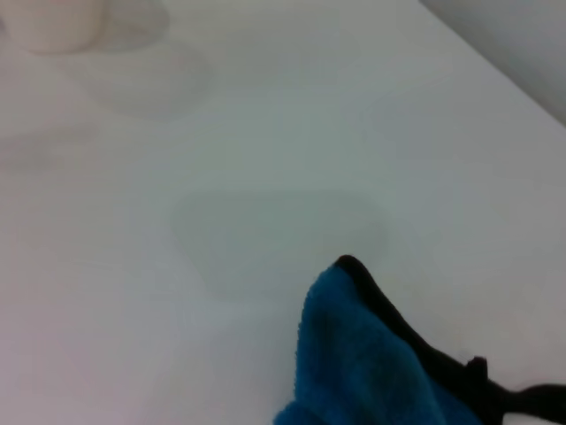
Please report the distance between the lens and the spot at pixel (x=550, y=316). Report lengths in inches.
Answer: 9.2 inches.
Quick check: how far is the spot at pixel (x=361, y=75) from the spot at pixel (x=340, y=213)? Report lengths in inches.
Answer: 4.1 inches.
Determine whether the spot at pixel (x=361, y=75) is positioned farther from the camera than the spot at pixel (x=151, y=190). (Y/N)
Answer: Y.
